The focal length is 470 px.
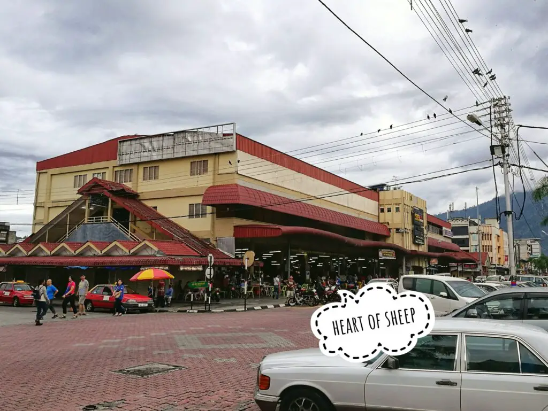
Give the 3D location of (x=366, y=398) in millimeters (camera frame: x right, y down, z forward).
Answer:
(1008, 2097, 5078)

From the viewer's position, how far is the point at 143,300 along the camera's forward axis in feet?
77.4

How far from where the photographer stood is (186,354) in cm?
1130

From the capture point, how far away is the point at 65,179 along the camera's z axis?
4462 centimetres

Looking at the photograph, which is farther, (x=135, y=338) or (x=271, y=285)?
(x=271, y=285)

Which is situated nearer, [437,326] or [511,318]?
[437,326]

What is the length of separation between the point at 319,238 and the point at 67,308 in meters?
18.4

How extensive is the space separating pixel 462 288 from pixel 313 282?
92.1 ft

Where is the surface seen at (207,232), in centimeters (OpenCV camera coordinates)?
(-496, 201, 3509)

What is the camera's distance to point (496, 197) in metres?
24.7

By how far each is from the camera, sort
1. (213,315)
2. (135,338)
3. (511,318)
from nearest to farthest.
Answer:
1. (511,318)
2. (135,338)
3. (213,315)

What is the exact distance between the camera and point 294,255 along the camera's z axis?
140 feet

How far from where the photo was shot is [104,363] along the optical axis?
10250 millimetres

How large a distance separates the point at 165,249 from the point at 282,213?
12.8 meters

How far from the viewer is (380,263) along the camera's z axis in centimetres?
6150

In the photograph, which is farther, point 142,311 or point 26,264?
point 26,264

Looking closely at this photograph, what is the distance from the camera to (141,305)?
76.8ft

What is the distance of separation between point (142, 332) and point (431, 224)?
65.3 meters

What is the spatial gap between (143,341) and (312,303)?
1532 cm

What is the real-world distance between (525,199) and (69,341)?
81.6ft

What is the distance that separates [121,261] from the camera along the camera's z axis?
27625mm

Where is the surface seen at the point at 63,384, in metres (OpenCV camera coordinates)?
(-3.78, 3.21, 8.39)

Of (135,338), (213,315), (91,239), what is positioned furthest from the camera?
(91,239)
